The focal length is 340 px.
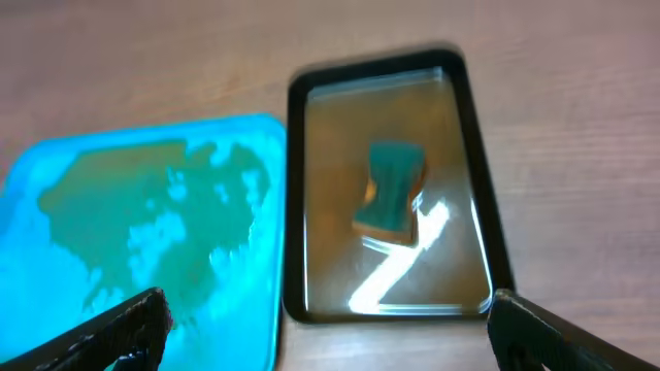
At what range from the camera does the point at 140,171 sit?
42.9 cm

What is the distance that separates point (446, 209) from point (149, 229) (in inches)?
13.10

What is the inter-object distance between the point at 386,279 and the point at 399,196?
7.8 cm

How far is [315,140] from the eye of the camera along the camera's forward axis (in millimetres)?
383

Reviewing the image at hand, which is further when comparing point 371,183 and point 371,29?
point 371,29

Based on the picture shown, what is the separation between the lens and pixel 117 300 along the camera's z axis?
0.366 m

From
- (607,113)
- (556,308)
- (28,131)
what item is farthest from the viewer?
(28,131)

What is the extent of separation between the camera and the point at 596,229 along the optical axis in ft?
0.932

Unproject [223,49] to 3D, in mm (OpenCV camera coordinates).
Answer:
(-150, -195, 483)

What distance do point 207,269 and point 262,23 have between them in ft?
1.157

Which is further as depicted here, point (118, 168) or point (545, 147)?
point (118, 168)

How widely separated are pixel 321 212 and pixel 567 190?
231 mm

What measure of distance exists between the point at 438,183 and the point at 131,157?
388 millimetres

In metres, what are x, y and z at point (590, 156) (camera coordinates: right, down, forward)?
(0.245, -0.026, 0.308)

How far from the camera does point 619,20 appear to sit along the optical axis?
0.353 m

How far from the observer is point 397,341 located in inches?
11.40

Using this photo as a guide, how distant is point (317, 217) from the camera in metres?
0.347

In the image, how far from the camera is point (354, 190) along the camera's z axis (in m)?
0.349

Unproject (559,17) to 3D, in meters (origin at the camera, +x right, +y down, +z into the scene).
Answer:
(0.261, -0.188, 0.372)

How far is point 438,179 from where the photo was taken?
1.090ft

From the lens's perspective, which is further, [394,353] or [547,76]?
[547,76]

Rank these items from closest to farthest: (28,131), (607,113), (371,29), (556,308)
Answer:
(556,308)
(607,113)
(371,29)
(28,131)

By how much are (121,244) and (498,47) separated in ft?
1.617
